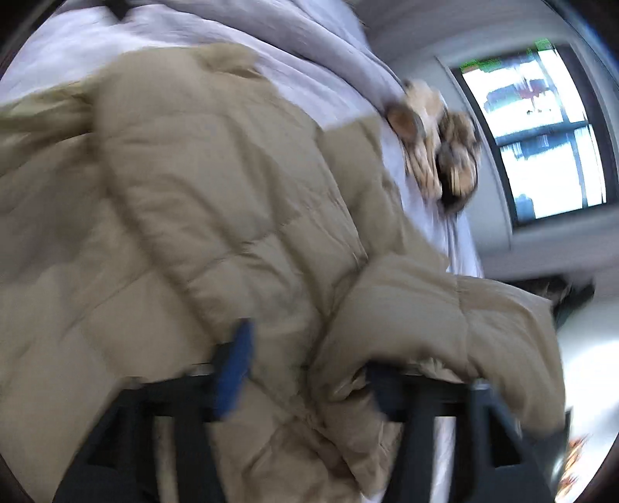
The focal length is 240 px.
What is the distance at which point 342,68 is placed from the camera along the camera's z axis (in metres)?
0.371

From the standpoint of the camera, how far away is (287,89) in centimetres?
27.4

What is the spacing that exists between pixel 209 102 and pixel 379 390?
198mm

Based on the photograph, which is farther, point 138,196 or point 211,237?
point 211,237

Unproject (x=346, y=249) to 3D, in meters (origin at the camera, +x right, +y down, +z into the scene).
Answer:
(0.033, -0.011, 0.177)

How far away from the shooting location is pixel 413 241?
8.71 inches

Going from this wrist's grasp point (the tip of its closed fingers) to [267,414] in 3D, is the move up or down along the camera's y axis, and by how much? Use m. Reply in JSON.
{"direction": "down", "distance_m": 0.060}

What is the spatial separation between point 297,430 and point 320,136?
9.87 inches

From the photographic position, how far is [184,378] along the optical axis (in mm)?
71

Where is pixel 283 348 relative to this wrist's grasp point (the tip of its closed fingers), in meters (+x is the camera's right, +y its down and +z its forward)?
(-0.013, 0.017, 0.014)

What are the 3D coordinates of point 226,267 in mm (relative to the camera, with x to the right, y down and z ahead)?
(-44, 2, 131)

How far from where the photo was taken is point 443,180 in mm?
605

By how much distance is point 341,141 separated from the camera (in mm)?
209

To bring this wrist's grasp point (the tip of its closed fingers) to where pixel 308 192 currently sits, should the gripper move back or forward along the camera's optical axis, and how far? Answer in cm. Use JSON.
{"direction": "forward", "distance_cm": 3.9}

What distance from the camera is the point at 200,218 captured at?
0.415 ft

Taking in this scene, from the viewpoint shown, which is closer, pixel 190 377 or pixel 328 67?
pixel 190 377

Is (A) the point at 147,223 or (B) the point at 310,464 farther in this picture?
(B) the point at 310,464

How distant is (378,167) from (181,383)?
0.236m

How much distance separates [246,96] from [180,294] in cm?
16.5

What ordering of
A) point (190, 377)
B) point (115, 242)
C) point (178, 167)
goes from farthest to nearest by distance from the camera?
point (178, 167) → point (115, 242) → point (190, 377)

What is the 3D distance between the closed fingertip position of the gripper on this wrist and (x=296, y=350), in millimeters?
30

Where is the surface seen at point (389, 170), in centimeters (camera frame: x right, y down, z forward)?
(18.1, -19.4, 44.4)

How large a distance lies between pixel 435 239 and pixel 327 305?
54.8 cm

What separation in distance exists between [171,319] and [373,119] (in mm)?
261

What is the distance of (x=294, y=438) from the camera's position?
0.140 meters

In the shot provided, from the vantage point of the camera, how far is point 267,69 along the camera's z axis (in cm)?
25.4

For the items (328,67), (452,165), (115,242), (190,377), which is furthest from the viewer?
(452,165)
